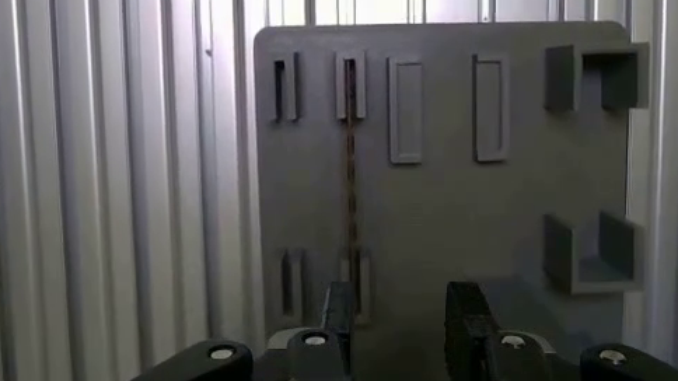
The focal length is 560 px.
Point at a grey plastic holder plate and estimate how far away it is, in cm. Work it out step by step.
Location: (492, 125)
Edge pixels: (261, 215), (624, 207)
Size in the image = √((624 − 261)² + (215 − 207)²) = 363 px
Actual size ≈ 20.6 cm
Distance from the camera = focal length × actual size / size in the image = 560 × 20.6 / 363 = 31.8 cm
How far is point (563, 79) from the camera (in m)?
0.281
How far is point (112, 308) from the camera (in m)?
0.317
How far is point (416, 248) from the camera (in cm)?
31.1
